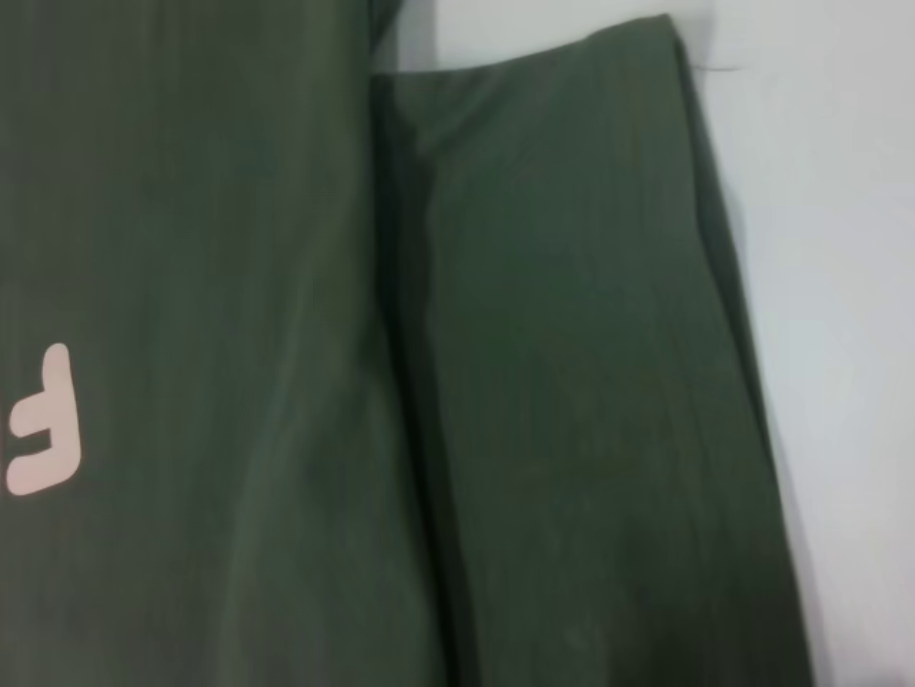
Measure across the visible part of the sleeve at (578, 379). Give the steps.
Real span: about 8.9 cm
Endpoints: (407, 411), (752, 348)
Span in pixels = sqrt((752 - 407)^2 + (411 - 348)^2) = 351 px
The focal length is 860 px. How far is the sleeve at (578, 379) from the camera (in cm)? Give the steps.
Depth = focal length * real span / span in pixels = 860 * 8.9 / 351 = 21.8 cm
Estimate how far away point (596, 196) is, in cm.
21.7
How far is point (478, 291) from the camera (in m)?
0.23
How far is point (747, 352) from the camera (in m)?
0.20
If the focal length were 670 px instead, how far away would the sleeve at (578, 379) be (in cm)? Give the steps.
Depth = focal length * real span / span in pixels = 670 * 8.9 / 351 = 17.0 cm
